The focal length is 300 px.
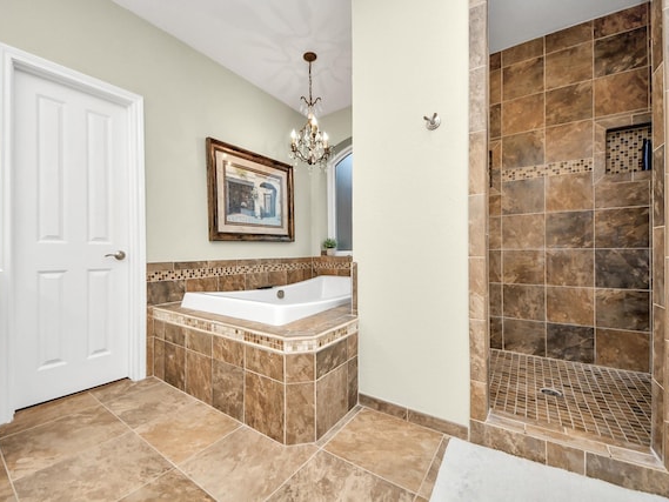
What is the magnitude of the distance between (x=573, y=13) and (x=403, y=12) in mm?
1543

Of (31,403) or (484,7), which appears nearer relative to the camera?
(484,7)

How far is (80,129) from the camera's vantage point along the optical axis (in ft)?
5.99

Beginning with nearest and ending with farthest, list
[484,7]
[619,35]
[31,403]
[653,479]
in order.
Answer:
1. [653,479]
2. [484,7]
3. [31,403]
4. [619,35]

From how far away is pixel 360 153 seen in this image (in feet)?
5.70

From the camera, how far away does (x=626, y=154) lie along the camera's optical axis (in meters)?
2.18

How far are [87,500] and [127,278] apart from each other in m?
1.33

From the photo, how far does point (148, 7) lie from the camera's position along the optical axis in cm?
198

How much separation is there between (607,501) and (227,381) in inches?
65.0

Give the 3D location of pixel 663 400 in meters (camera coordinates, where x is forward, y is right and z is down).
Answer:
(1.14, 1.23, 0.56)

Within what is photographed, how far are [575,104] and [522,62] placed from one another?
55 centimetres

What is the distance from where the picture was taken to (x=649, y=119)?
2.08 m

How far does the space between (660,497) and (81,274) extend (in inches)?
117

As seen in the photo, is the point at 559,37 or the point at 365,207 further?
the point at 559,37

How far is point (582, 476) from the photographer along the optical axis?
3.94 ft

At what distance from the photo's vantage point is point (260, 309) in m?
1.71

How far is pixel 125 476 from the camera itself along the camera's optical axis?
116cm

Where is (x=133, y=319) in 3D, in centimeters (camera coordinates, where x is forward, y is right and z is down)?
(203, -140, 48)

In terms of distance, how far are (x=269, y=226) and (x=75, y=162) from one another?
1.59 m

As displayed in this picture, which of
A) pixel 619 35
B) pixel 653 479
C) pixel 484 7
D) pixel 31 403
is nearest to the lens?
pixel 653 479

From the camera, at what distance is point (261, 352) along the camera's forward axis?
1.46 meters

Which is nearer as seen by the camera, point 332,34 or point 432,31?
point 432,31

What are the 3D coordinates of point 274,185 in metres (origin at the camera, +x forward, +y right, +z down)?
(3.09, -0.63, -0.69)
